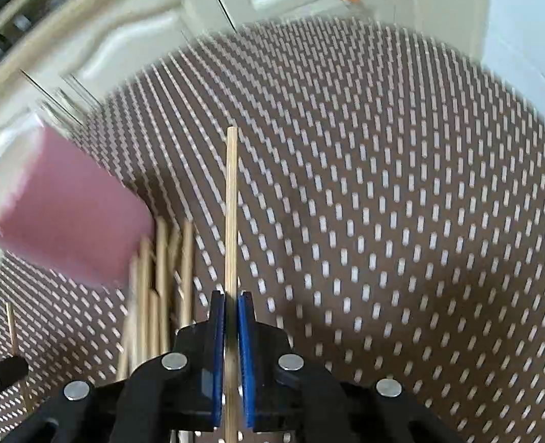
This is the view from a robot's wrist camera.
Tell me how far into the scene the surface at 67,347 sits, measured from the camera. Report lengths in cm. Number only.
18.5
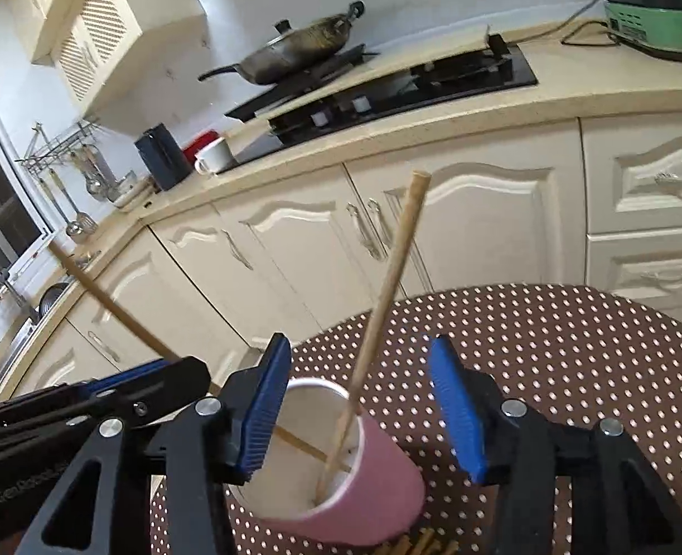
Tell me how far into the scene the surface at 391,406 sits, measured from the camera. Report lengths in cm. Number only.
26.1
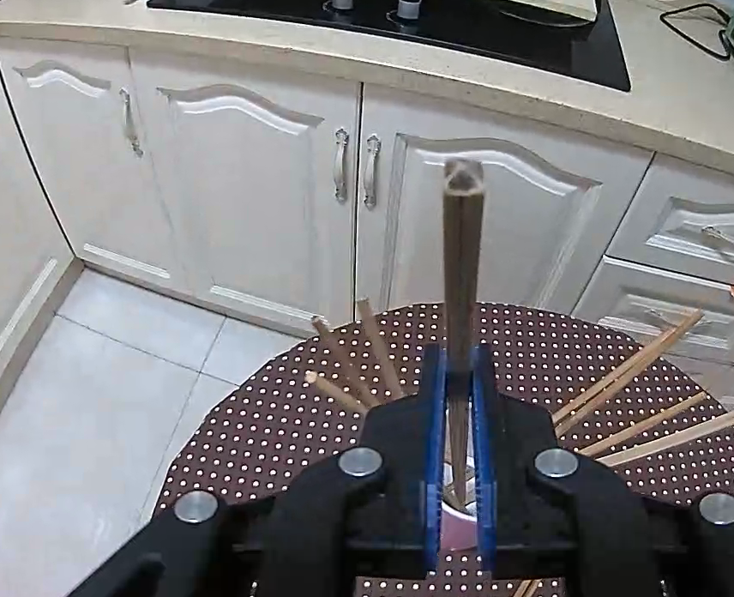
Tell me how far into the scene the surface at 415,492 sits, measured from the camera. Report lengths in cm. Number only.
8.1
